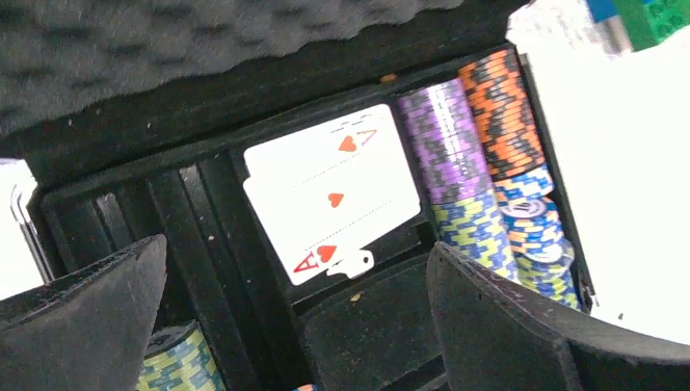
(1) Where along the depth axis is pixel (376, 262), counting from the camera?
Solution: ~28.2 cm
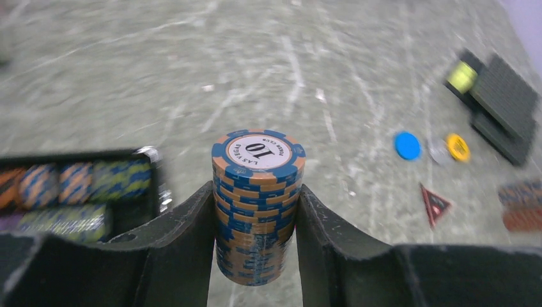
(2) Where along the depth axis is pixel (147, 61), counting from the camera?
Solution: ~38.3 cm
